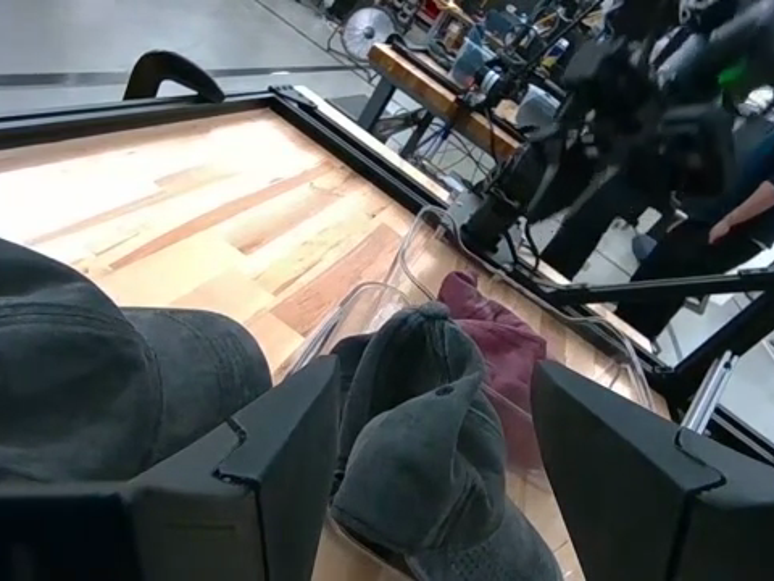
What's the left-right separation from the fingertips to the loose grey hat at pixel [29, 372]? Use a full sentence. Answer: The side-to-side move that centers the gripper on the loose grey hat at pixel [29, 372] is 184 mm to the left.
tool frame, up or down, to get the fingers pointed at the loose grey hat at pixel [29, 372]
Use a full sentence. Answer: In the end effector's frame, pointing straight at the loose grey hat at pixel [29, 372] requires the gripper to move down.
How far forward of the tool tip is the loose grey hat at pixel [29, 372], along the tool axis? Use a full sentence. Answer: In the gripper's forward direction, the gap from the tips to the loose grey hat at pixel [29, 372] measures 117 mm.
